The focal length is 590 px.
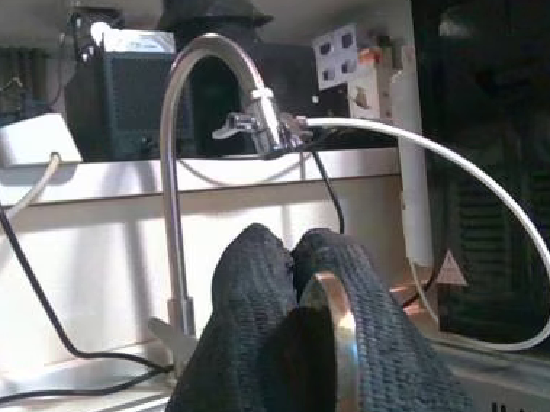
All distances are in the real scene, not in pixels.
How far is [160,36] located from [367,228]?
0.388 meters

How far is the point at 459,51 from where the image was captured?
679 mm

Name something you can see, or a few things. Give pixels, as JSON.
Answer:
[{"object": "spoon", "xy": [337, 367]}]

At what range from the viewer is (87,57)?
75.7 centimetres

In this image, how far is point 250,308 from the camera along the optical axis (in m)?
0.072

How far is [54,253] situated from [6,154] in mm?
119

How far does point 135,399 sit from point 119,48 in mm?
424

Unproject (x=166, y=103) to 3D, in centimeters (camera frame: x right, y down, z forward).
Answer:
(-11.0, -10.2, 58.5)

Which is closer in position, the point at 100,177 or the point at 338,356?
the point at 338,356

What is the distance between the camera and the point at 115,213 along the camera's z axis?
2.090 ft

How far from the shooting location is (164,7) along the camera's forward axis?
2.850ft

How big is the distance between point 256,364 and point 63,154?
538 millimetres

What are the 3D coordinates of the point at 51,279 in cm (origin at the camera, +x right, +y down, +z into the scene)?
(-23.4, 7.7, 59.9)

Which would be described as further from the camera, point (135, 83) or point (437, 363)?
point (135, 83)

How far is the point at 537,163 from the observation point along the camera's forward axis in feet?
2.001

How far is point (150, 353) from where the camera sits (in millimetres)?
637

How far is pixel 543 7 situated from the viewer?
0.587 meters

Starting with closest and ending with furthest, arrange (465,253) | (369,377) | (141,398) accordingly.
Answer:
(369,377)
(141,398)
(465,253)
